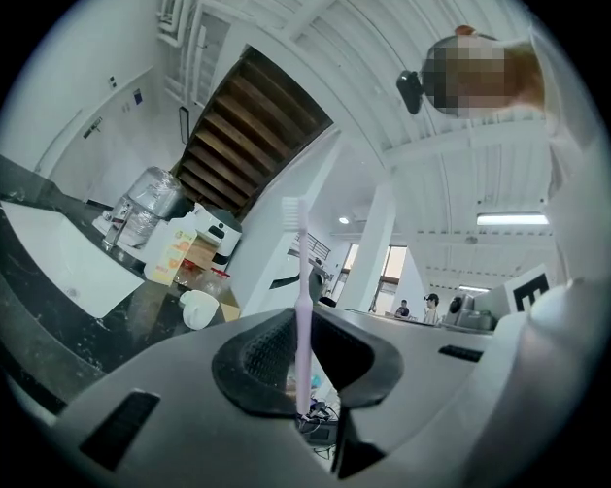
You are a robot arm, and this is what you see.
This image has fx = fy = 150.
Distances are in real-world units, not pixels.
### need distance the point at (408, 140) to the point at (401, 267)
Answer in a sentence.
The direct distance between the point at (408, 140) and the point at (401, 267) works out to 3.92 metres.

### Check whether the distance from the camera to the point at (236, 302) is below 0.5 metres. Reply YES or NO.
NO.

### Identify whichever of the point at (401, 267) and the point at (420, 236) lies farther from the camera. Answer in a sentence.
Between the point at (401, 267) and the point at (420, 236), the more distant from the lens is the point at (401, 267).

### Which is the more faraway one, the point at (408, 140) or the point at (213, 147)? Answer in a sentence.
Of the point at (408, 140) and the point at (213, 147), the more distant from the viewpoint is the point at (213, 147).

